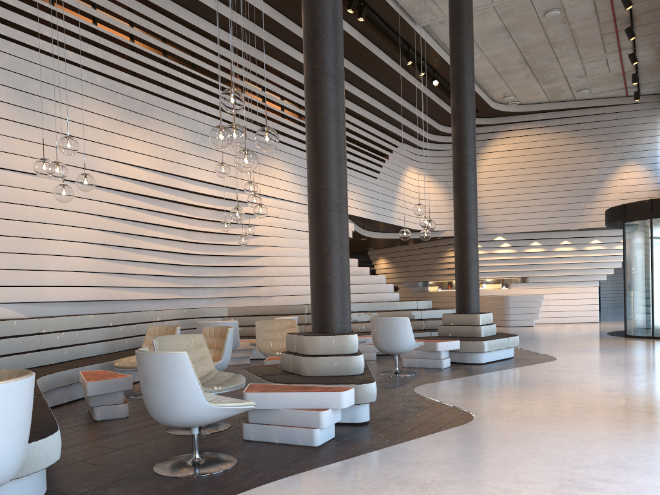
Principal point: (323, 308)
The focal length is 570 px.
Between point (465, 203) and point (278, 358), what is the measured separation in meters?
4.28

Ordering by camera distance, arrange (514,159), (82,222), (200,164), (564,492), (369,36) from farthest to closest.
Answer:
(514,159) → (369,36) → (200,164) → (82,222) → (564,492)

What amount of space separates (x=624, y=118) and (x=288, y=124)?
9.96m

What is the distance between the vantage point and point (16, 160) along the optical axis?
6202mm

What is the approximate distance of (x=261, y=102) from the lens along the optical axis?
10111 mm

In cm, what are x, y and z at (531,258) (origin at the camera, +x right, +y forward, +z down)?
(621, 1698, -150)

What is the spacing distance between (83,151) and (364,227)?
9.57m

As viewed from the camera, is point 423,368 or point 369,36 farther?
point 369,36

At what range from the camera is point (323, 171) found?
511cm

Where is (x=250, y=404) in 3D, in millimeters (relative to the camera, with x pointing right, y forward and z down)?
(-459, 3573, 600)

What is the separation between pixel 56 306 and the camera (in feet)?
22.2

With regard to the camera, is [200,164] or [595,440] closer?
[595,440]

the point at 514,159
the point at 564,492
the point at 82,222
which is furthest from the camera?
the point at 514,159

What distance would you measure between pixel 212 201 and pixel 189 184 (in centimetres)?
64

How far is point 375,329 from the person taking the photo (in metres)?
7.36

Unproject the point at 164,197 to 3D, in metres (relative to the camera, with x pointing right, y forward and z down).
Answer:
(-2.29, 8.18, -1.60)

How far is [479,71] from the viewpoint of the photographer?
1318cm

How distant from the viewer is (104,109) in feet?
23.7

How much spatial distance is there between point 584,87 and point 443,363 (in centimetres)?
1040

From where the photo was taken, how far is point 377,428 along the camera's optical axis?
451cm

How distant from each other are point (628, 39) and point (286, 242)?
8.25m

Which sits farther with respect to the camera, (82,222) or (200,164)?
(200,164)

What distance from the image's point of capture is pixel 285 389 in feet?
14.0
